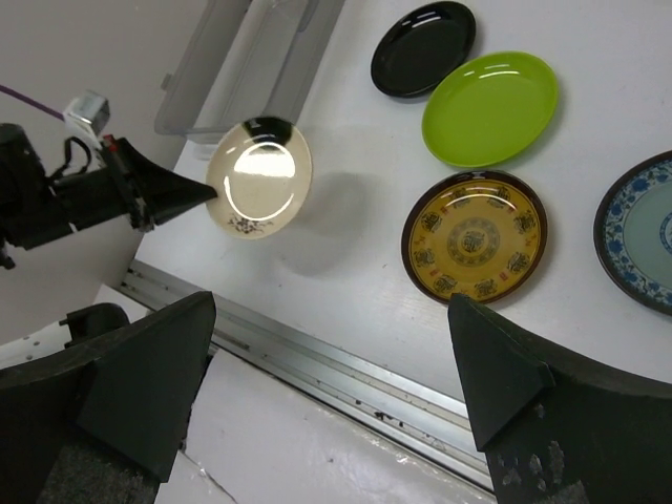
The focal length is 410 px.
Q1. Which side of the gripper jaws is the lime green plate @ x=494, y=105 on in the image, right or left?
A1. right

Q2. On the screen, to get to the lime green plate @ x=494, y=105, which vertical direction does the dark plate @ x=633, y=219 need to take?
A2. up

Q3. To get the lime green plate @ x=494, y=105 over to the dark plate @ x=633, y=219, would it have to go right or left in the image?
A3. right

Q4. Would the fingertips stop short of the dark plate @ x=633, y=219 with the gripper advancing 390 mm? Reply YES or NO.
A4. NO

Q5. Does a 160 mm forward stroke of the gripper carry the fingertips past the lime green plate @ x=494, y=105? Reply YES or NO.
A5. NO

